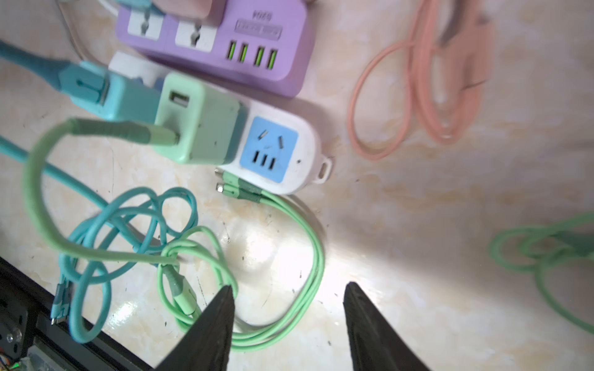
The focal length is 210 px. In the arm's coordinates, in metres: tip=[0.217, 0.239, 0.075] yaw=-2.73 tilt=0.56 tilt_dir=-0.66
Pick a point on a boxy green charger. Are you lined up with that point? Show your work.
Boxy green charger: pixel (201, 112)
Spot straight below the gripper: (311, 248)
Offset right in the image: about -0.041 m
Offset up in the image: about 0.080 m
Image right, in the arm's axes = (cos(yaw), sin(yaw)) = (cos(-2.73), sin(-2.73)) = (-0.916, -0.400)
Image up, in the arm's axes = (-sin(yaw), cos(yaw)) = (0.400, -0.916)
Move = offset right * image right + offset up * image up = -0.041 * (-0.916, -0.400) + 0.080 * (0.400, -0.916) = (0.070, -0.057) m
Target = tip + move = (0.217, 0.239) + (0.070, -0.057) = (0.287, 0.182) m
Length of the move = sqrt(0.070^2 + (-0.057)^2) = 0.090 m
Lined up (within 0.02 m)? 0.090 >= 0.02, so no
